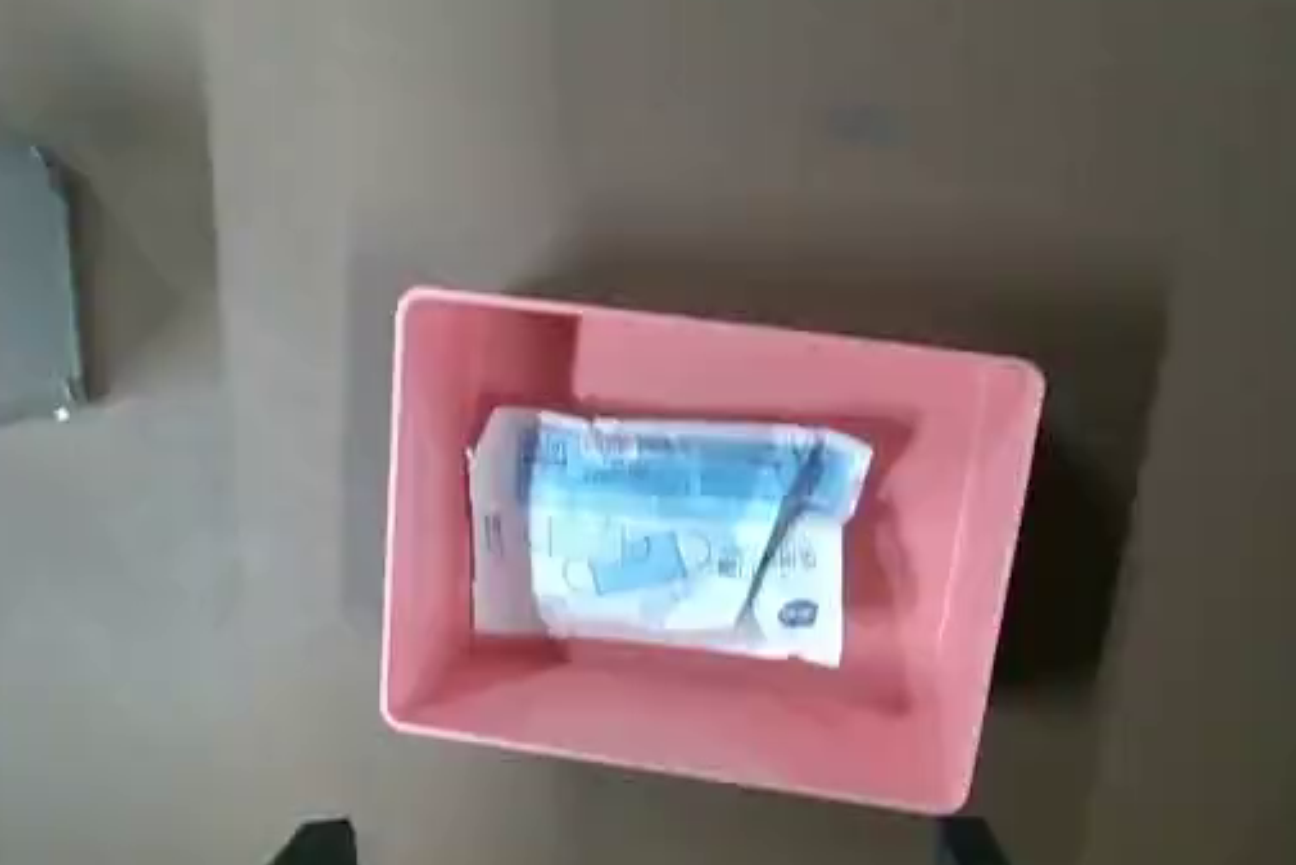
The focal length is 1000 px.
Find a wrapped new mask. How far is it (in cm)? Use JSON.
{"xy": [660, 532], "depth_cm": 58.6}
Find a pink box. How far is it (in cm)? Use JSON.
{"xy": [707, 745], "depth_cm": 55.8}
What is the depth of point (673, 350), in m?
0.592
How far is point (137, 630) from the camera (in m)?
0.668
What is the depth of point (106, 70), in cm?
59.5
